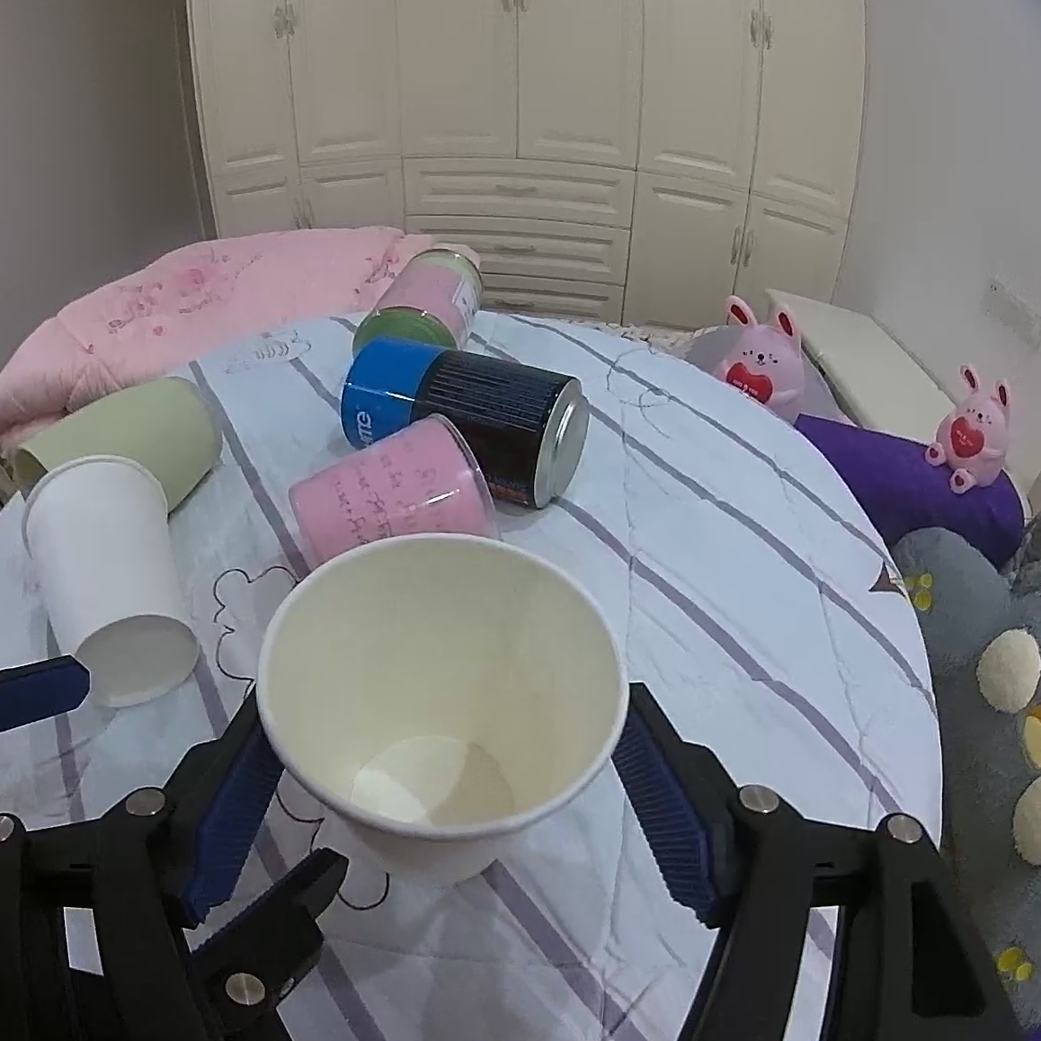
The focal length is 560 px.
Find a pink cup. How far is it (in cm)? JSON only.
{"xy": [420, 480], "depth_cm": 20.1}
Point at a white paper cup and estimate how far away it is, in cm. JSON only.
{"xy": [95, 520], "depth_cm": 18.1}
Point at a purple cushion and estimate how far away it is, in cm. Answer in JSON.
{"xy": [904, 496], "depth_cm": 50.4}
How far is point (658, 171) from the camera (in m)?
1.405
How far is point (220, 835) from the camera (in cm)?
7.2
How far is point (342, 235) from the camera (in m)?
1.307
